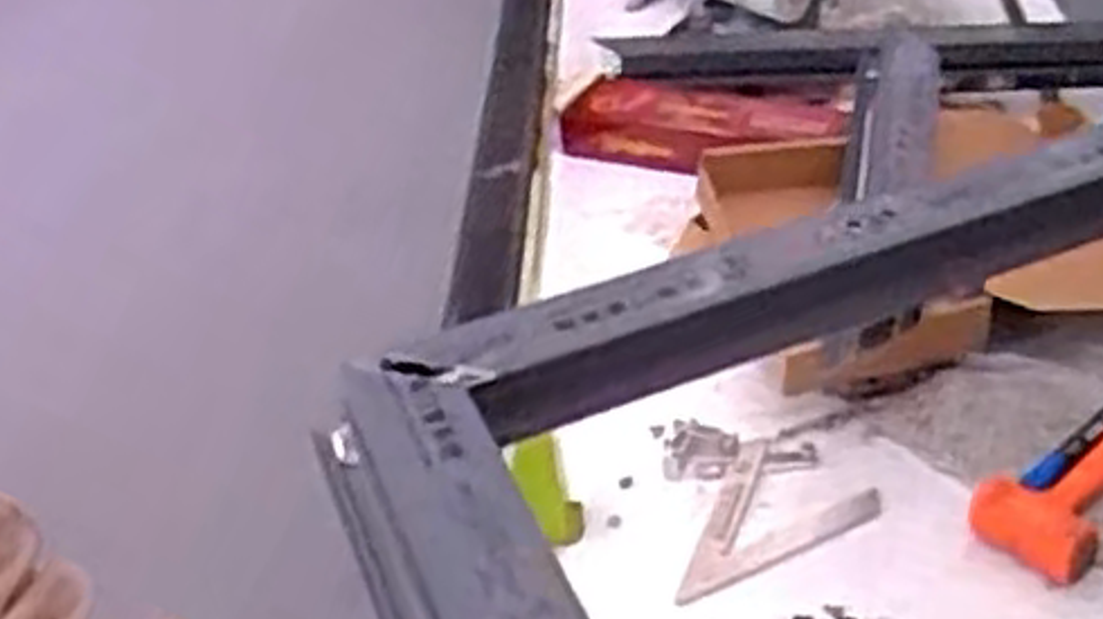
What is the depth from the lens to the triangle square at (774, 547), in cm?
104.6
